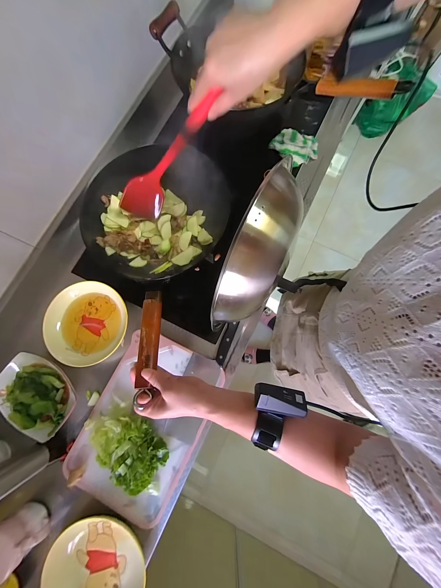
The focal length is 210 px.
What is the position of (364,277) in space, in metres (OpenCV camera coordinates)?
(0.201, -0.023, 0.299)

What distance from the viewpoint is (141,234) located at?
1.691 ft

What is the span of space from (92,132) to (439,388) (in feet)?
2.715

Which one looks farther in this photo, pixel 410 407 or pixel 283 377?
pixel 283 377

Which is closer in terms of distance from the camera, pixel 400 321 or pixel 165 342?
pixel 400 321

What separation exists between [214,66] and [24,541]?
2.700 ft

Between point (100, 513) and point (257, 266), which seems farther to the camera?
point (100, 513)

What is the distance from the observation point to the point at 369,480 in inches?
8.93

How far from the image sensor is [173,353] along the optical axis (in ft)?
1.728

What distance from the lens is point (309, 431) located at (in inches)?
11.39

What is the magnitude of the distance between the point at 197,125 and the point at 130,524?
0.775 meters

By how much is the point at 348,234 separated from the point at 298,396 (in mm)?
1350

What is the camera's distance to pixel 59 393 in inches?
19.67

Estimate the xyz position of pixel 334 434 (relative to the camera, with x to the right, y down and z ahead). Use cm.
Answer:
(15.0, 18.6, 28.3)

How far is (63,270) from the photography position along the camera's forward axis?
0.736 m

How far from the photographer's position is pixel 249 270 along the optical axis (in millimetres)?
349

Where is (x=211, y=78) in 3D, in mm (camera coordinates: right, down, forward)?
(-11, -259, 258)

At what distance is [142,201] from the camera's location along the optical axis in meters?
0.464

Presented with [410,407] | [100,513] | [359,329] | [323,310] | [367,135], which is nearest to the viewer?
[410,407]

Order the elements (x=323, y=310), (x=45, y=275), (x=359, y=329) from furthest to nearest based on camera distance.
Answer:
(x=45, y=275)
(x=323, y=310)
(x=359, y=329)

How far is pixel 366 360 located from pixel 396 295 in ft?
0.257

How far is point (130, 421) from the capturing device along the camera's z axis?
1.590ft

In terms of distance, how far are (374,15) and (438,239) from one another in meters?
0.235
